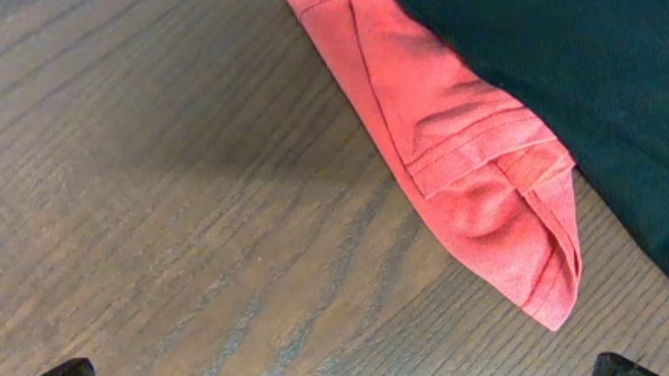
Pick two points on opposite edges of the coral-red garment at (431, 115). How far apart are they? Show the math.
Real span ~ 5.4 cm
Endpoints: (383, 156), (478, 77)
Span in pixels = sqrt((478 - 383)**2 + (156 - 77)**2) = 124 px
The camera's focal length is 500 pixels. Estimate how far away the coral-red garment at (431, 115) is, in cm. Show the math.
Distance from the camera = focal length * real span / span in pixels = 500 * 5.4 / 124 = 21.8 cm
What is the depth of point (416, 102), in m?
0.225
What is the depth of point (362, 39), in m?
0.234
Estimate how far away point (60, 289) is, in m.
0.241
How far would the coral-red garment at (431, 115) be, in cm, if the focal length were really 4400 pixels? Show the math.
Distance from the camera = focal length * real span / span in pixels = 4400 * 5.4 / 124 = 191.6 cm
